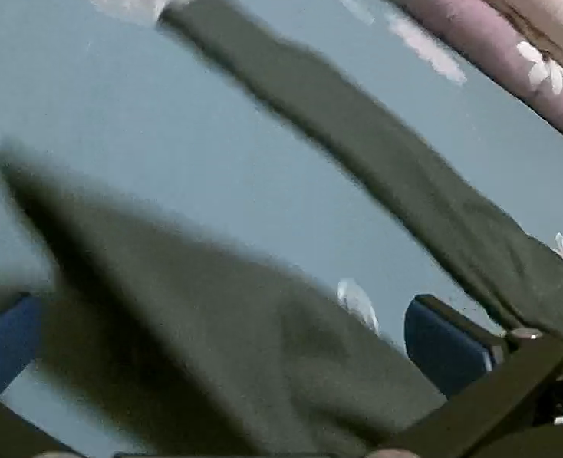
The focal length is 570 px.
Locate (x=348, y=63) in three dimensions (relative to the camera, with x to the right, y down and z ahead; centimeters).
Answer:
(6.6, -15.7, 53.0)

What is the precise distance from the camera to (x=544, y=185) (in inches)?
25.33

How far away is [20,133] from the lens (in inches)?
9.43

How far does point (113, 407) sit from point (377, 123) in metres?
0.33

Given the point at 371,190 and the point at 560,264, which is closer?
the point at 371,190

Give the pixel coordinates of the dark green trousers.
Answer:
(201, 307)

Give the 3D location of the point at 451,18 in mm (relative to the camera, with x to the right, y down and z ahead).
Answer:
(279, -328, 848)

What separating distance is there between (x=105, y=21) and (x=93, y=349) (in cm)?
23.8

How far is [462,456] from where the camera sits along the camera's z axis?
0.224 feet

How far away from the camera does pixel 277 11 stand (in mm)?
525

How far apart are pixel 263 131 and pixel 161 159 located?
0.311 ft

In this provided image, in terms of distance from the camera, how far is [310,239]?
12.24 inches

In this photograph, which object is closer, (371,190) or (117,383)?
(117,383)

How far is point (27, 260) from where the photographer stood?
0.20 m

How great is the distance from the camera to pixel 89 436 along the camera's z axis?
0.559 ft

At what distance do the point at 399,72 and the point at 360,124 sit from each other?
208 mm

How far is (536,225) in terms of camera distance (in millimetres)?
536
